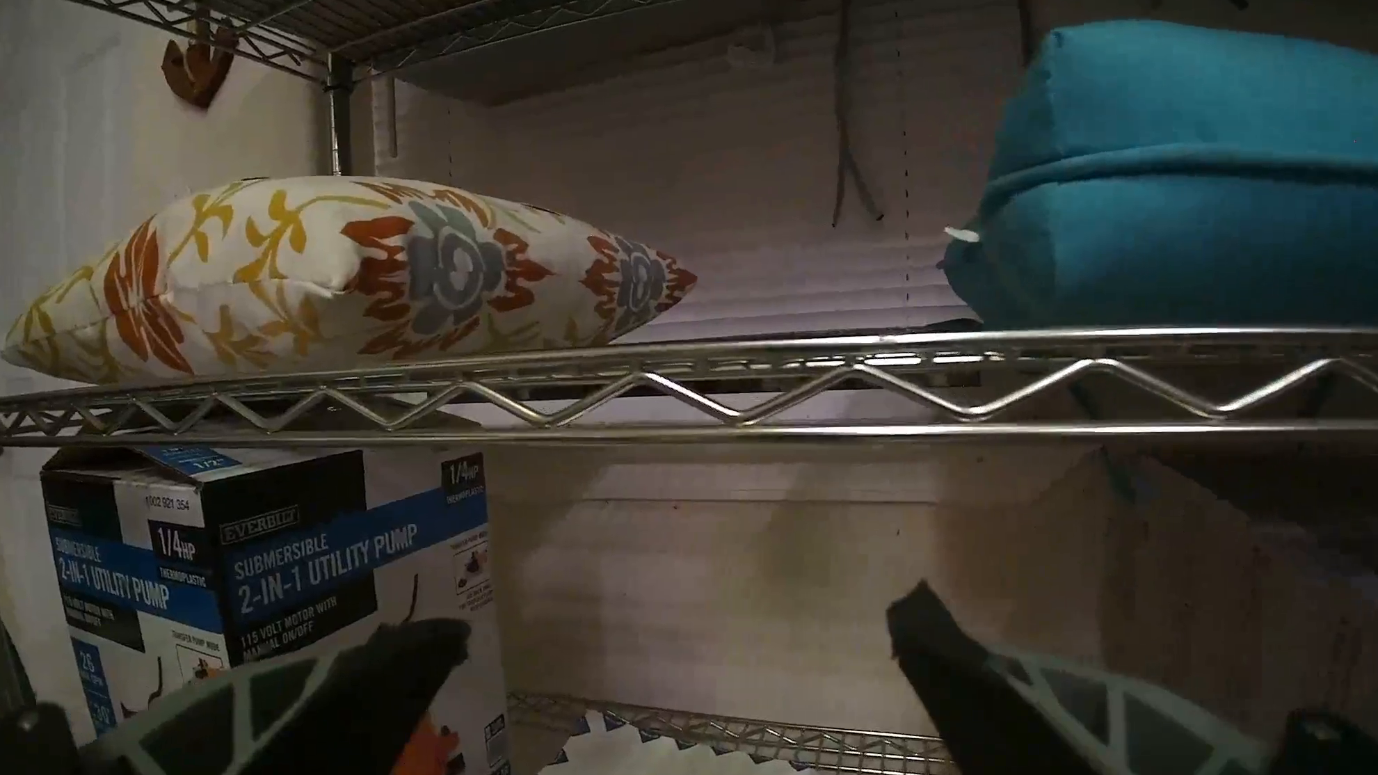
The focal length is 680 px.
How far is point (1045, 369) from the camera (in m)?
0.17
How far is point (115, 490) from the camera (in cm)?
35.1
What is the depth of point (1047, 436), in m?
0.16
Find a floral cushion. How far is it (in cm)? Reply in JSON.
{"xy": [253, 275], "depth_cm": 27.5}
